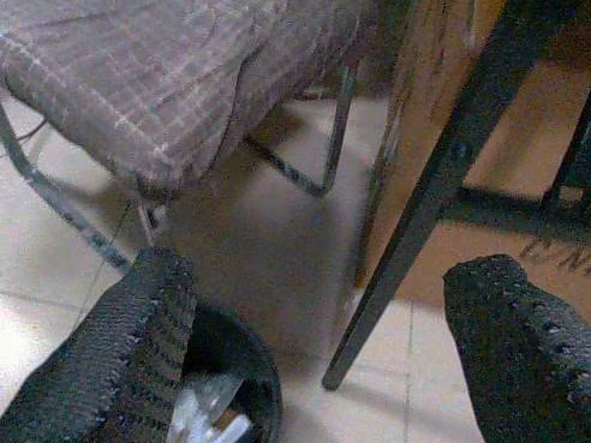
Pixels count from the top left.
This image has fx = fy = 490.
**Report the depth value at the surface at column 346, row 222. I need it in centimetres.**
Approximately 87.7cm

**So how much further back is the surface at column 83, row 78 than the surface at column 585, row 123, then (centimetres)?**
Approximately 11.7cm

**I need to know: is the surface at column 41, row 325 nearer the camera than the surface at column 65, row 377 is?**
No

**Please report the distance between the lens and the surface at column 359, row 186. I need it in centimetres.**
Approximately 91.7cm

**distance the surface at column 346, row 222 and the surface at column 41, row 325
I need it in centimetres.**
Approximately 52.5cm

**Checking: how far is the surface at column 136, row 115 from my camera right now (centimetres)?**
Approximately 41.9cm

